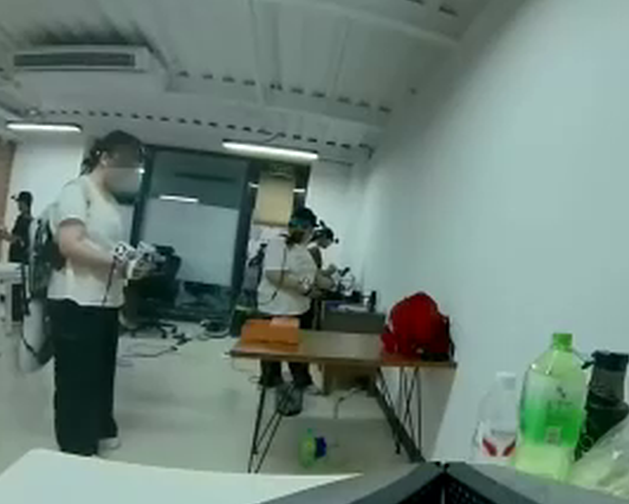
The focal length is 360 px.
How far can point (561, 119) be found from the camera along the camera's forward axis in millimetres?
973

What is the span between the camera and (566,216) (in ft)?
2.918

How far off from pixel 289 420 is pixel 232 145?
3409mm

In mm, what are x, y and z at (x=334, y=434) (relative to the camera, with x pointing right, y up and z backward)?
(81, -1185, -2200)

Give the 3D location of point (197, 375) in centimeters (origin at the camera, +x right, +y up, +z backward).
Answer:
(-108.5, -106.6, -321.3)

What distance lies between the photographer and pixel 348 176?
4.781 meters

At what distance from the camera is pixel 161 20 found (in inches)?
111.31

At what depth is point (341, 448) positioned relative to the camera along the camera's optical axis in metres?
2.018

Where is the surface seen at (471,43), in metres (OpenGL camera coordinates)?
(0.874, 1.318, -1.925)

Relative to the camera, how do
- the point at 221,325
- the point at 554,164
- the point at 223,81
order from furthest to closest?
the point at 221,325
the point at 223,81
the point at 554,164

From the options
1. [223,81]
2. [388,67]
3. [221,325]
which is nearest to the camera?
[388,67]

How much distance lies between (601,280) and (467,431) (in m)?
0.891

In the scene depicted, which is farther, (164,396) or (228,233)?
(228,233)

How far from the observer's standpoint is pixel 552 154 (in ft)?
3.288

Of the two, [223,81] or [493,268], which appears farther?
[223,81]

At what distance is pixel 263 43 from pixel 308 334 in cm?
248.2

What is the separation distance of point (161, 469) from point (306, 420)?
80.72 inches

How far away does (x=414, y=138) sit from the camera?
2822 millimetres

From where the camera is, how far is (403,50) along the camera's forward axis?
8.929ft

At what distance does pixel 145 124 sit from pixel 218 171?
1.214 metres

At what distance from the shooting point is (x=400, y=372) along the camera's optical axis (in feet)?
7.347

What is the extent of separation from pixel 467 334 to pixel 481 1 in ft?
6.697

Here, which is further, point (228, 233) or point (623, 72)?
point (228, 233)
